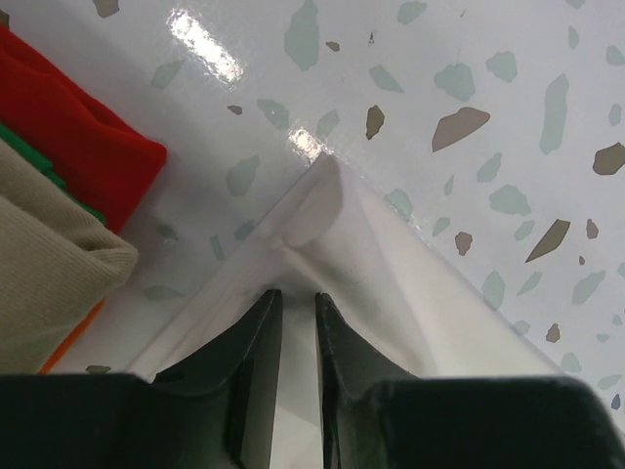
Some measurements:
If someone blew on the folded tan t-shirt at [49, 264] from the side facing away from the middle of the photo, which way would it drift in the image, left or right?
Right
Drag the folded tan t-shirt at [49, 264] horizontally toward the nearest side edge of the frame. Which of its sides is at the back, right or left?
Right
